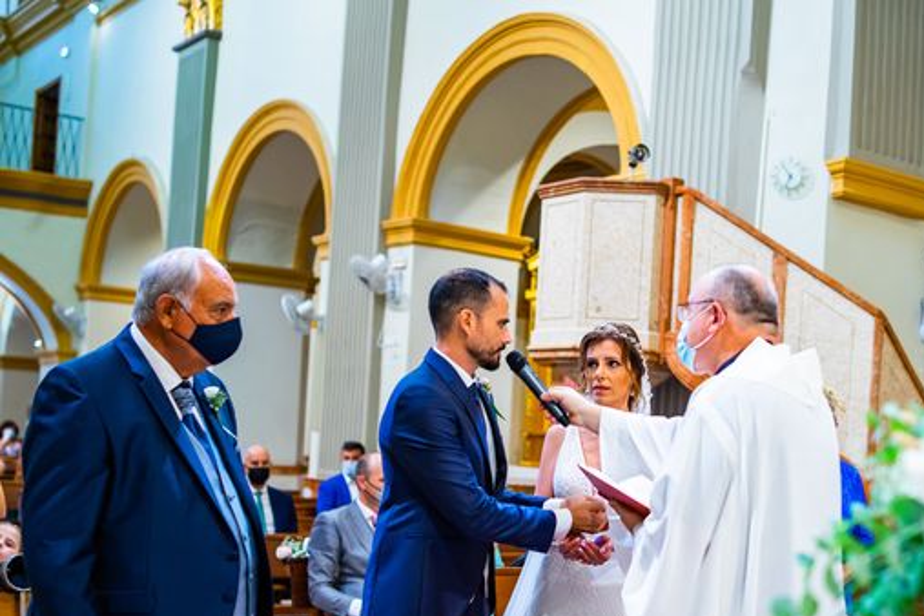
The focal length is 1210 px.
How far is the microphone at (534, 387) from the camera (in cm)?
321.9
